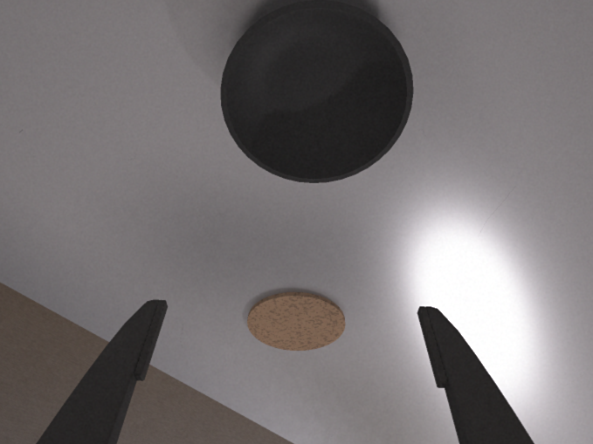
[request] What's the camera's distance to the coaster @ [296, 321]?
[reply] 0.357 meters
[request] Which lies at a shorter distance from the camera: the point at [194, 29] or the point at [542, 141]?
[reply] the point at [194, 29]
[request] What's the distance to the bowl @ [316, 91] from the camera position?
[reply] 0.210 meters
